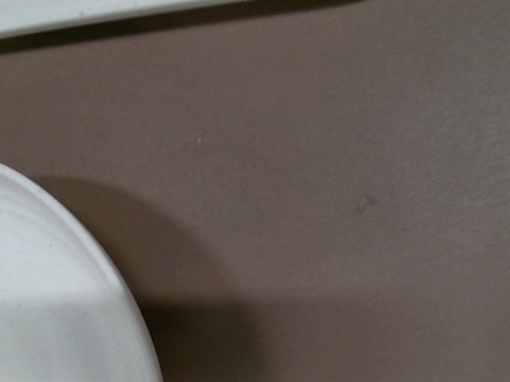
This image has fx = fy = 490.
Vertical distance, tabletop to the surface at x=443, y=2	0.000 m
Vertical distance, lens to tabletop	0.165 m
